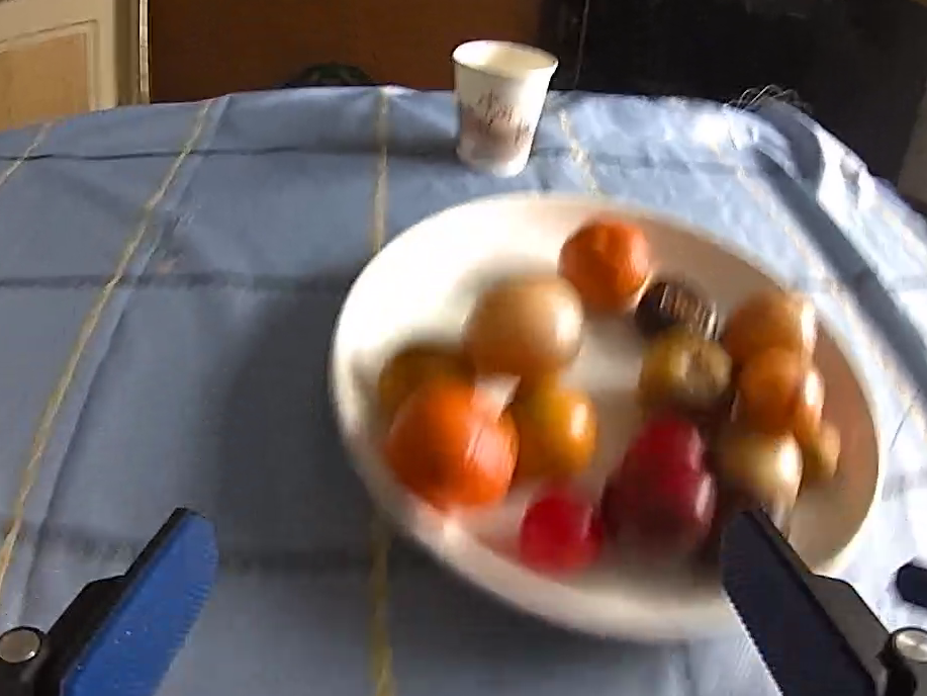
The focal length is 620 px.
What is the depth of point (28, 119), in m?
0.97
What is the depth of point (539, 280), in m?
0.24
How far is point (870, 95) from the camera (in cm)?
121.1
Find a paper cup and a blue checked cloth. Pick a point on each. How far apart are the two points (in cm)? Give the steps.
Paper cup: pixel (502, 107), depth ≈ 40.9 cm
Blue checked cloth: pixel (73, 335), depth ≈ 28.4 cm
Difference across the image ≈ 28.3 cm
Depth difference = 40.9 - 28.4 = 12.5 cm
Straight-line distance = sqrt(difference across the image^2 + depth difference^2) = sqrt(28.3^2 + 12.5^2) = 30.9 cm
